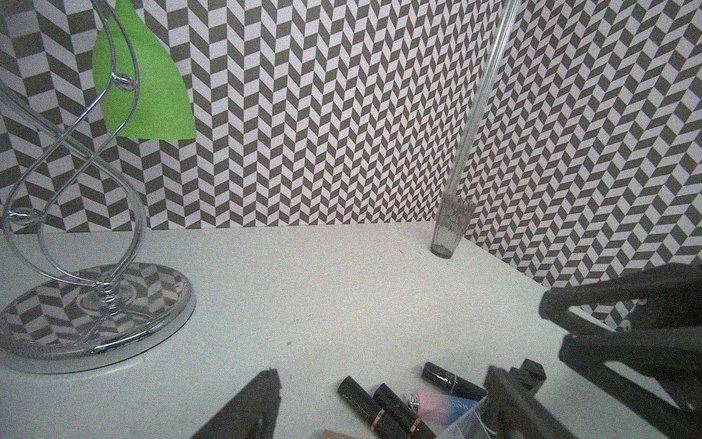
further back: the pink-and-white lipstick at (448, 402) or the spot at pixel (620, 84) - the spot at pixel (620, 84)
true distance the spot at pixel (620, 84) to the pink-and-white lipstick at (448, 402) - 71.8 centimetres
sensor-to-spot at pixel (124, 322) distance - 26.7 centimetres
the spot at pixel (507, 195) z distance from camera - 74.1 centimetres
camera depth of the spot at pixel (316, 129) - 54.3 centimetres
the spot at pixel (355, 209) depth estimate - 69.8 centimetres
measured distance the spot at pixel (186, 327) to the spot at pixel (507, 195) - 80.3 centimetres
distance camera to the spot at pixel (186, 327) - 29.4 centimetres
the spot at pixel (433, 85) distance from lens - 66.9 centimetres
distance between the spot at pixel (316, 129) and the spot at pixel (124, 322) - 44.0 centimetres
